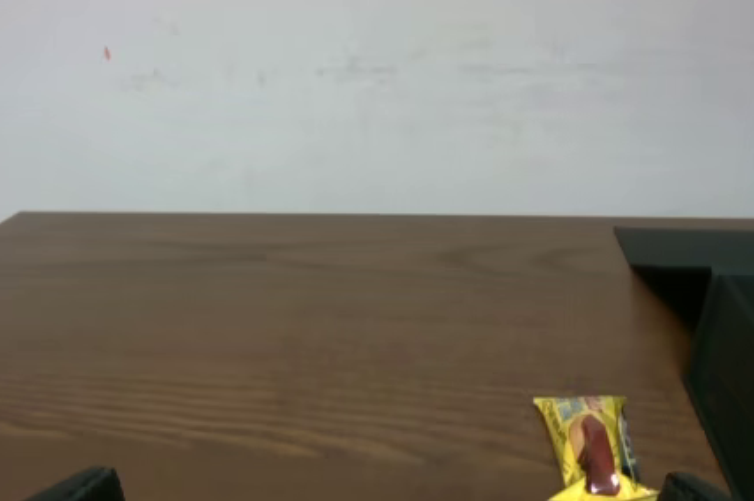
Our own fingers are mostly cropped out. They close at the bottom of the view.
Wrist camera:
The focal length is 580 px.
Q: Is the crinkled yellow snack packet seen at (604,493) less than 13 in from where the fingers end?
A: yes
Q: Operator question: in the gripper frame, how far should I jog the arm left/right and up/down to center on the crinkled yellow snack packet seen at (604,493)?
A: right: 4.1 in and down: 5.1 in
